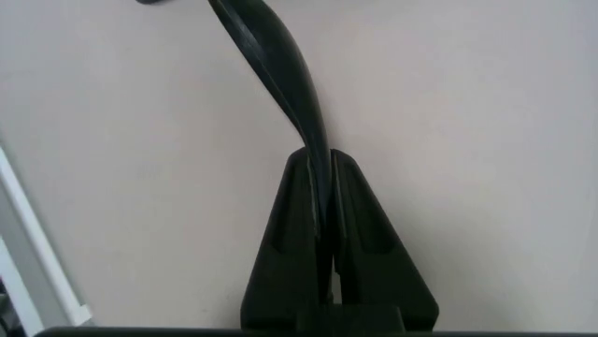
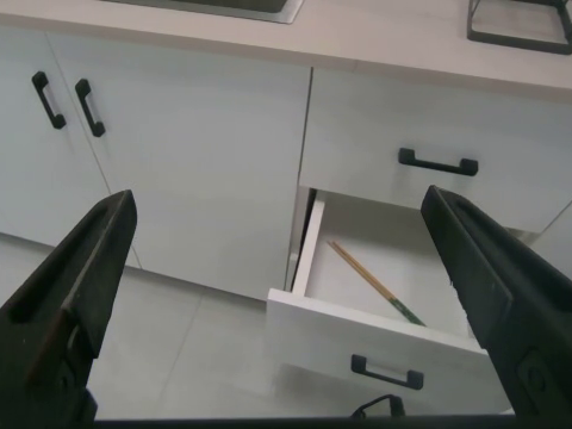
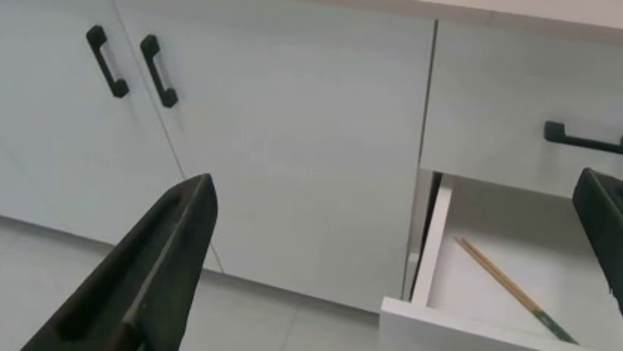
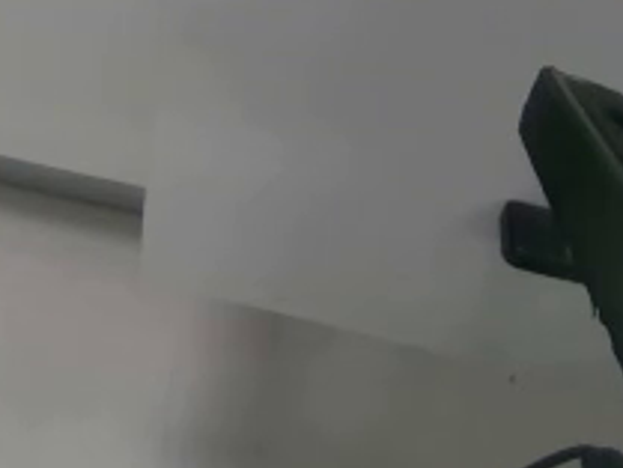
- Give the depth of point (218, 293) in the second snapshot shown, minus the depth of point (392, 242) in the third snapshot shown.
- 31.2 cm.
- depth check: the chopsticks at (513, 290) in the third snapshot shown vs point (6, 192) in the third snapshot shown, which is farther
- Point (6, 192) in the third snapshot shown.
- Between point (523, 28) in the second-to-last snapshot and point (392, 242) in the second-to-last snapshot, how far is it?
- Approximately 42.6 cm.
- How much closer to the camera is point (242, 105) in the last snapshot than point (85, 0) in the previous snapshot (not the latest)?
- 28.4 cm.
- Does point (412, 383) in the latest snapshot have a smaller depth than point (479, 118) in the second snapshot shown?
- Nope.
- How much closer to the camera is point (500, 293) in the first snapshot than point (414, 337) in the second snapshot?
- 37.0 cm.
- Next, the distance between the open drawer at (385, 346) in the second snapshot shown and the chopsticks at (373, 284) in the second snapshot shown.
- Approximately 21.3 cm.
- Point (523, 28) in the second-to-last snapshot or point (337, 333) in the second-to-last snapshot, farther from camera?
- Point (337, 333) in the second-to-last snapshot.
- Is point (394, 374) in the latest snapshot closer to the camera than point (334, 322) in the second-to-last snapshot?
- Yep.
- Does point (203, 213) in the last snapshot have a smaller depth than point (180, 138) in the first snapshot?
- Nope.
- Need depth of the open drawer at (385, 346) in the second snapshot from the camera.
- Approximately 55.5 cm.
